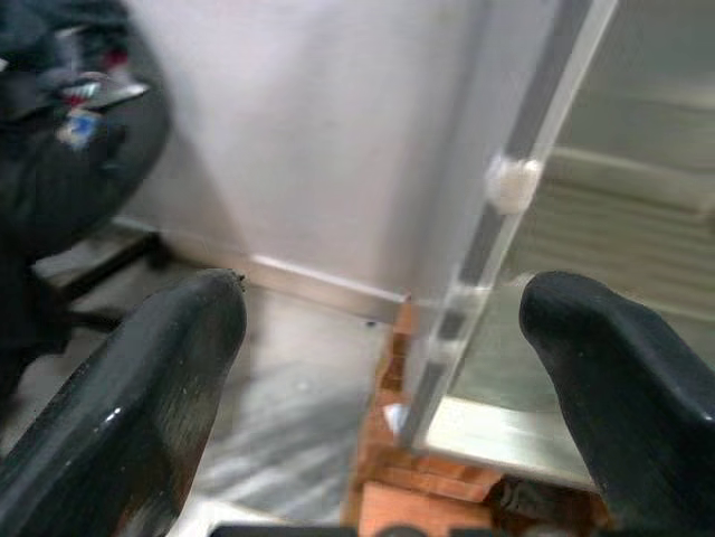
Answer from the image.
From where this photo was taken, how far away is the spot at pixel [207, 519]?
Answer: 734 millimetres
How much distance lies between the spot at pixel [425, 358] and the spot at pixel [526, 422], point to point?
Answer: 246 millimetres
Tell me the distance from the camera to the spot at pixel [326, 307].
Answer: 1084 millimetres
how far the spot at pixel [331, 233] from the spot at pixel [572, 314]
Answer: 886 millimetres
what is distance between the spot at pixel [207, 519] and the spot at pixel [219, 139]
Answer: 678 millimetres
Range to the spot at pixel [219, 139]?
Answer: 889 millimetres
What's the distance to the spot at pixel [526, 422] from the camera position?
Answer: 651 millimetres
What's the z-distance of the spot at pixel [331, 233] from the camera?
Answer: 960 millimetres
